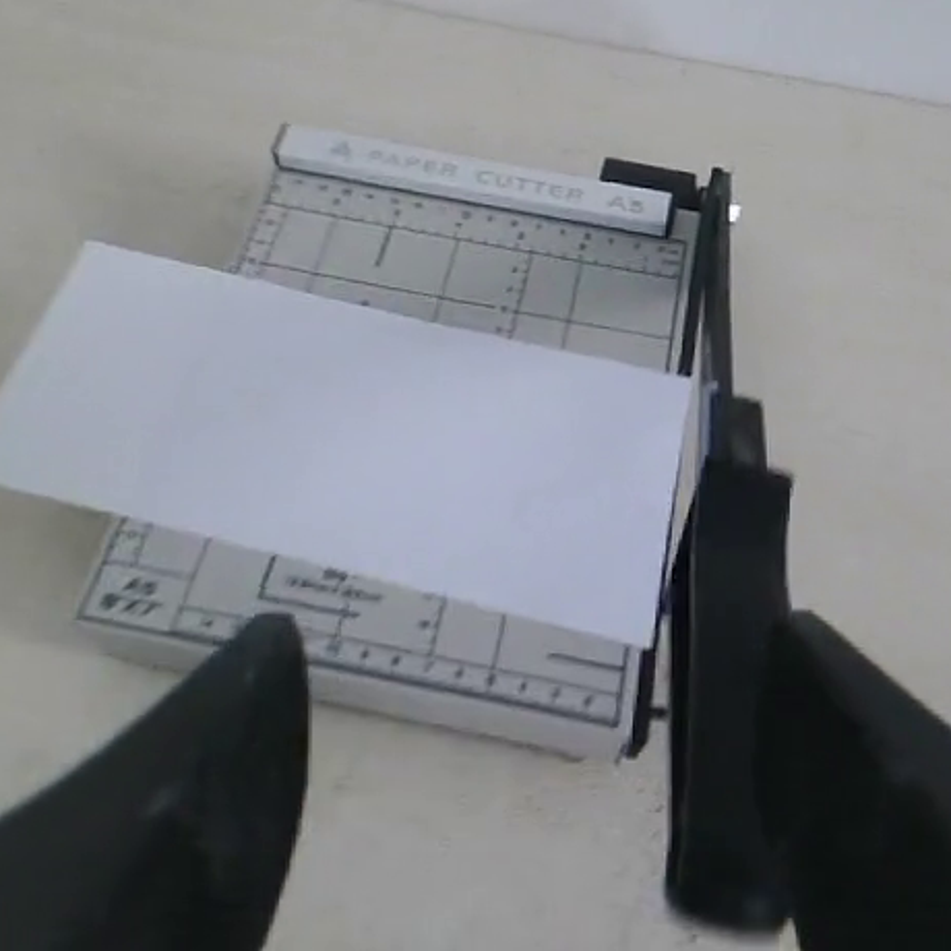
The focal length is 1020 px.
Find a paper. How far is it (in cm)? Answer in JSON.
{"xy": [338, 435], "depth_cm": 36.0}
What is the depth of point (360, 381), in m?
0.371
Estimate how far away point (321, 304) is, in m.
0.388
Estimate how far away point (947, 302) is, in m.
0.446
